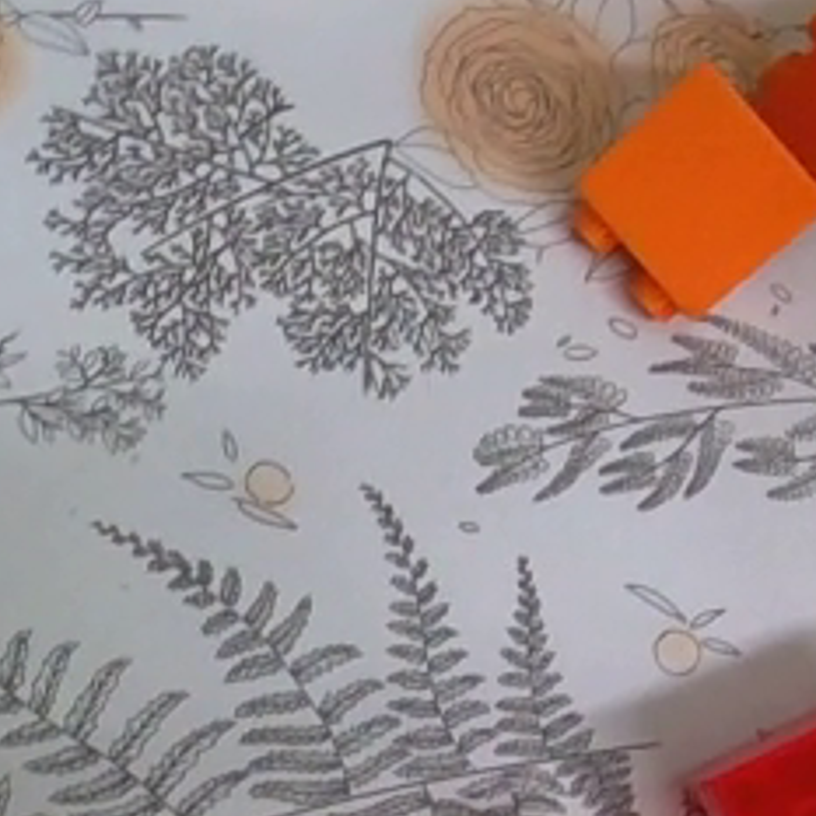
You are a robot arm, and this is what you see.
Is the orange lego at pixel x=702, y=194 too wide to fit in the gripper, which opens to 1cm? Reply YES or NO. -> YES.
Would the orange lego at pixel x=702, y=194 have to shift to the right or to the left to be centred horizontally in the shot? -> left
